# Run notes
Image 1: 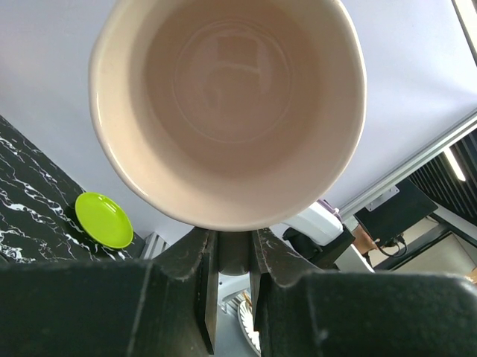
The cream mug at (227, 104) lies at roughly 132 millimeters from the camera.
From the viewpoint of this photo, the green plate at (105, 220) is 661 millimeters away.
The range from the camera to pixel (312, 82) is 115 millimeters.
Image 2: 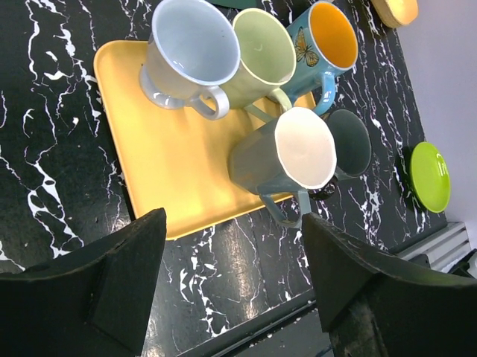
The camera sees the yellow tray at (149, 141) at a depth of 319 millimeters.
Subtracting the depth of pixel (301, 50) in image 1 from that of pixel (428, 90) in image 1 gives 622 millimeters.
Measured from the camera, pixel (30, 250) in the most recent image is 250 millimeters away.
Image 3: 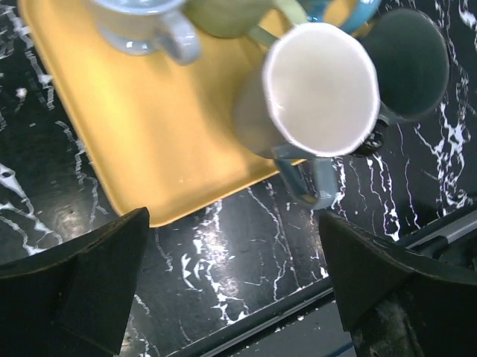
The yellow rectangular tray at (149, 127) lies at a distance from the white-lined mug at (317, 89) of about 148 millimeters.
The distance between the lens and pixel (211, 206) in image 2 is 346 millimeters.
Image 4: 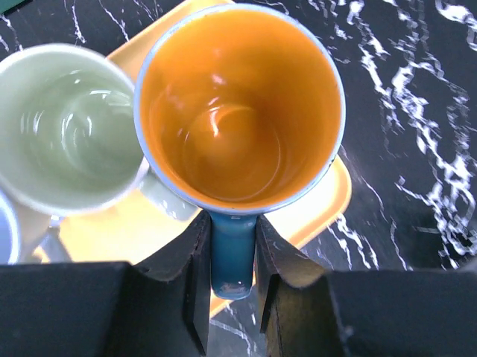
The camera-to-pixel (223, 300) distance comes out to 267 millimeters.
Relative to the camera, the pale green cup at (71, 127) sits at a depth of 221 millimeters.
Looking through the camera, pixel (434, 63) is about 278 millimeters away.
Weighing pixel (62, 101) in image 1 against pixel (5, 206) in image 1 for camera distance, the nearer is pixel (5, 206) in image 1.
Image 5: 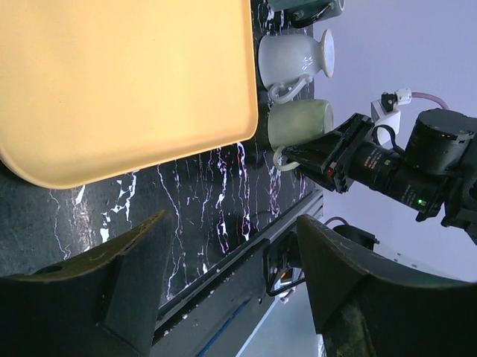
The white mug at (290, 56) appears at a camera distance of 414 millimeters.
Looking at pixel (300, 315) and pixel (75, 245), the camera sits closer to pixel (75, 245).
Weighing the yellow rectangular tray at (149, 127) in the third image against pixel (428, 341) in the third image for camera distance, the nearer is pixel (428, 341) in the third image.
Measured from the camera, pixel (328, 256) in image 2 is 110 millimeters away.
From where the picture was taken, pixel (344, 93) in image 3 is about 189 millimeters away.
